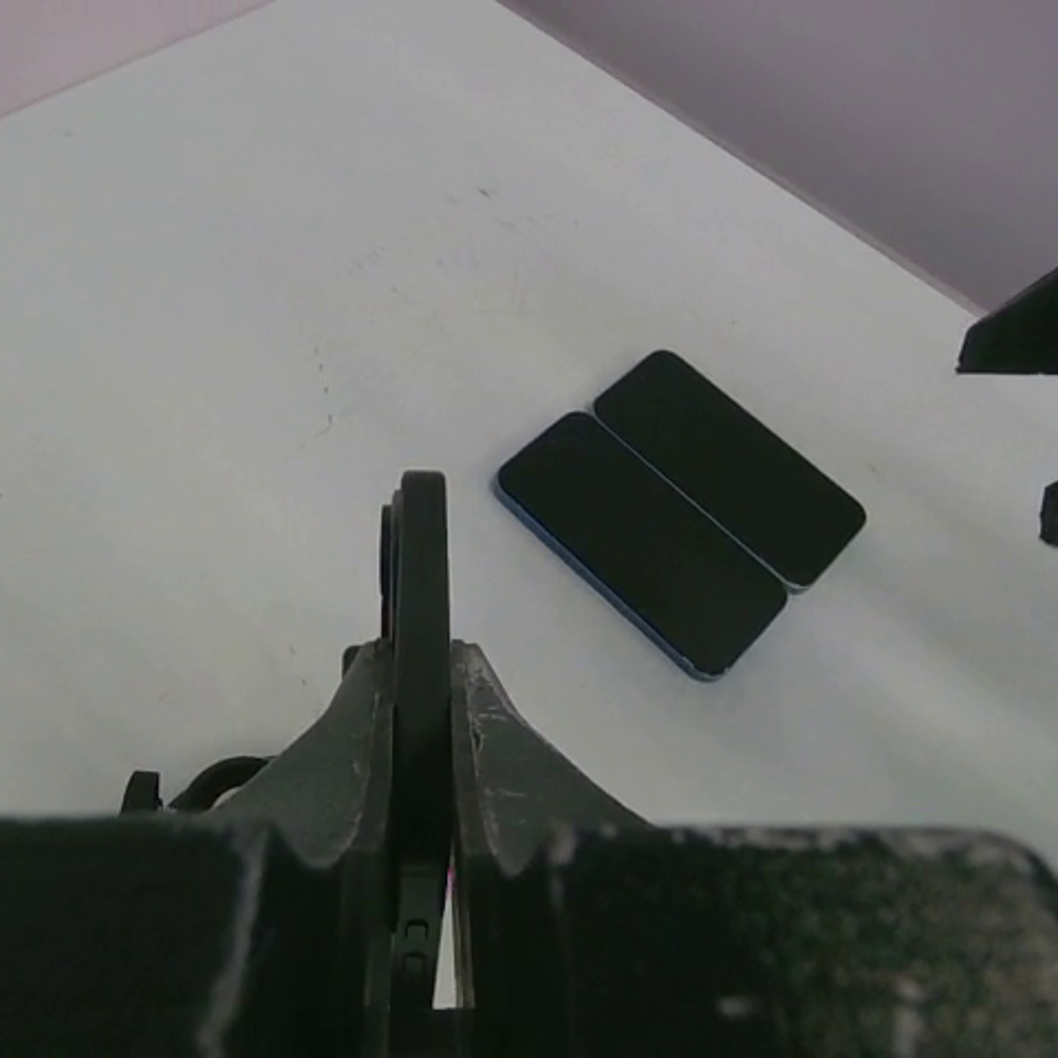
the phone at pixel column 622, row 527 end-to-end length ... 15 cm
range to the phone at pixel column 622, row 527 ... 43 cm
